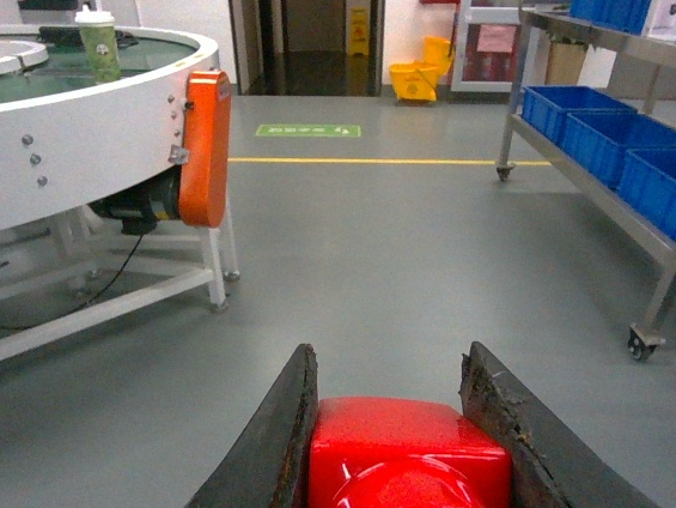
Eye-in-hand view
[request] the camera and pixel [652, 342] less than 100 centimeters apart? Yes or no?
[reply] no
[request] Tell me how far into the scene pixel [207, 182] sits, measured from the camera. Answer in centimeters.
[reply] around 135.5 centimeters
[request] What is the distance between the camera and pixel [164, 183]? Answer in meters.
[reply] around 1.367 meters
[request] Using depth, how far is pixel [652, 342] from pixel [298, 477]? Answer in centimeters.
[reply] around 174.4 centimeters
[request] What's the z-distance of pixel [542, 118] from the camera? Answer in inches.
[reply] around 90.5 inches
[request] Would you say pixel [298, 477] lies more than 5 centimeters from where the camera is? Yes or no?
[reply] yes
